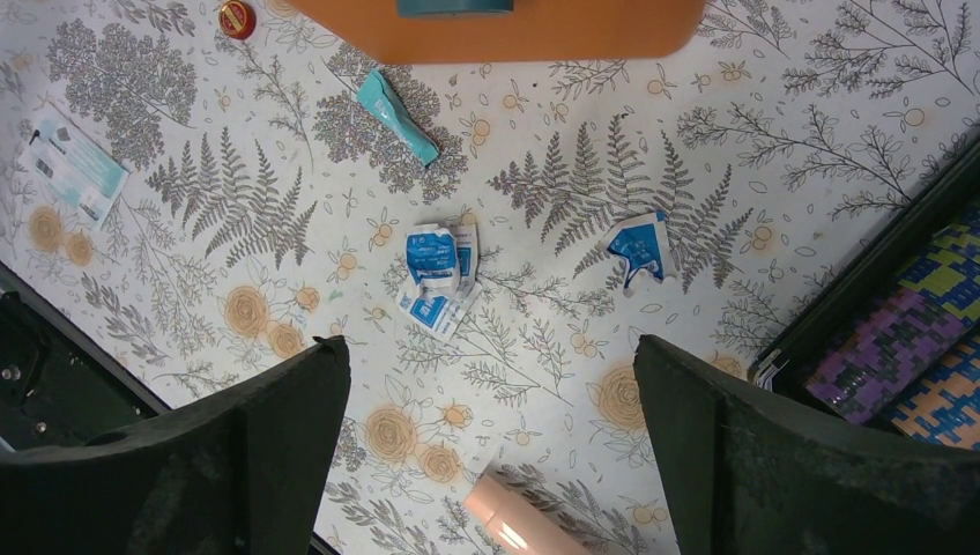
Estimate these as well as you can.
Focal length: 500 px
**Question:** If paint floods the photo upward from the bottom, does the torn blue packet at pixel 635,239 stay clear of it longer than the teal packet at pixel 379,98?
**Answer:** no

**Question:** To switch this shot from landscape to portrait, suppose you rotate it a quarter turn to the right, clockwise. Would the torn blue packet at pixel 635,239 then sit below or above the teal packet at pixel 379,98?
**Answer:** below

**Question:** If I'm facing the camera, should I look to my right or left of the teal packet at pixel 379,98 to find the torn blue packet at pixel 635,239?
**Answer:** left

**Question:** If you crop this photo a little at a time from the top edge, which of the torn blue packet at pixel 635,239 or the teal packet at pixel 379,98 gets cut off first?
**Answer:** the teal packet

